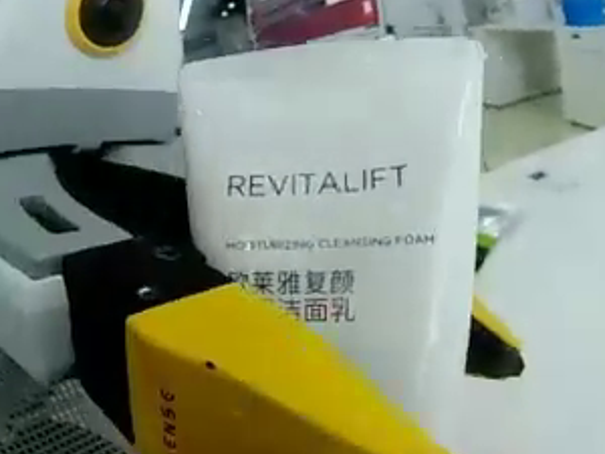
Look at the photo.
**Question:** What's the distance from my viewpoint to the white Revitalift cleanser tube seen at [335, 323]? (Unit: m)
**Answer:** 0.074 m

**Question:** Let me know the depth of the spot at [194, 71]. (Unit: m)
**Answer:** 0.084 m

**Question:** Is the spot at [307, 352] nearer to the camera than the spot at [603, 39], or the other way round?
**Answer:** the spot at [307, 352]

**Question:** What distance is the spot at [499, 452] from the camera at? (Unit: m)
**Answer:** 0.185 m

**Question:** Quick one: depth of the spot at [57, 194]? (Unit: m)
**Answer:** 0.090 m

**Question:** Now determine: the spot at [51, 184] or the spot at [585, 138], which is farther from the camera?
**Answer:** the spot at [585, 138]

